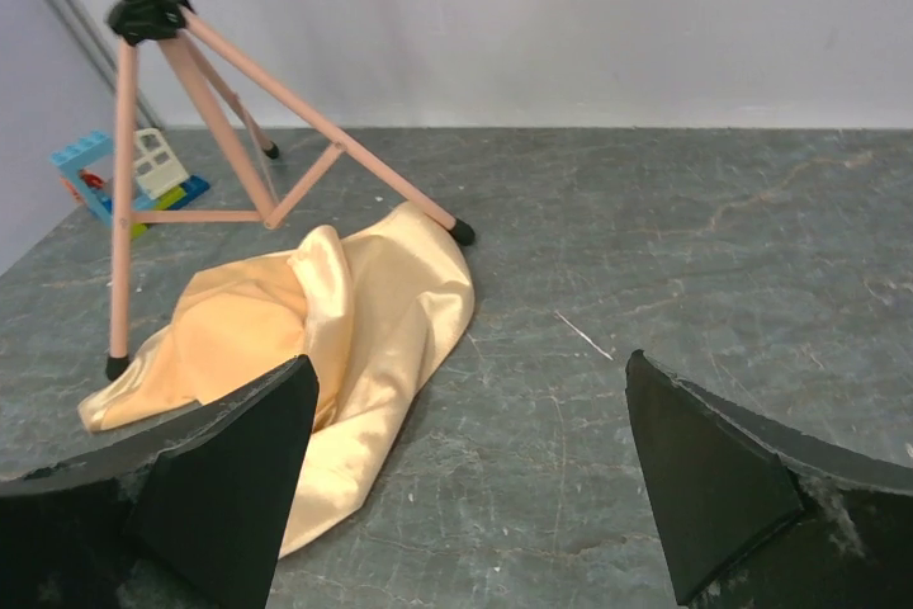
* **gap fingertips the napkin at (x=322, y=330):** 32.2 centimetres
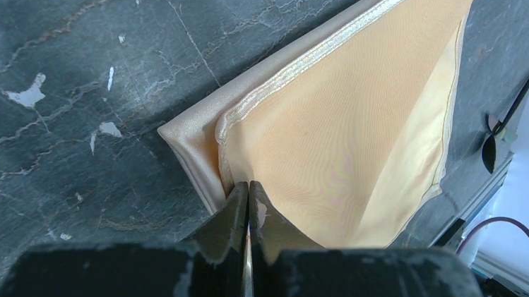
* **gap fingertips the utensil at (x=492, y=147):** 39.2 centimetres
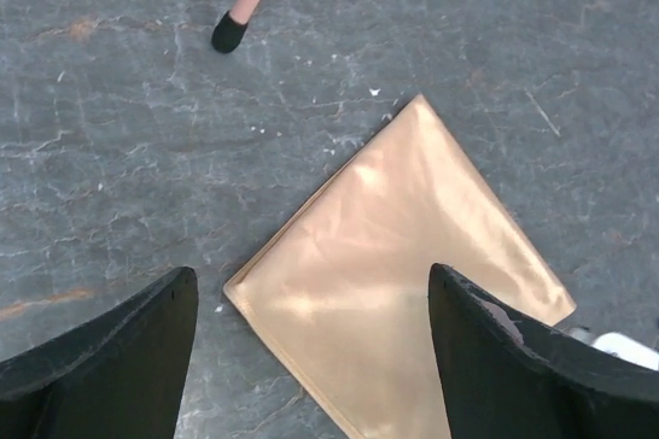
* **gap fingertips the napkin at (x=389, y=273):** 27.6 centimetres
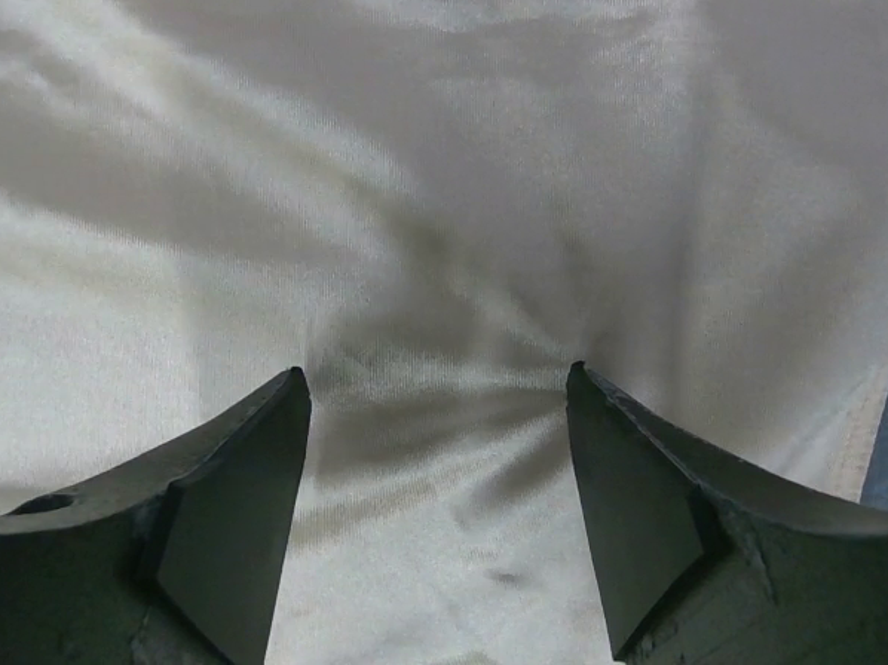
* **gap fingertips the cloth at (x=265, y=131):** 6.9 centimetres
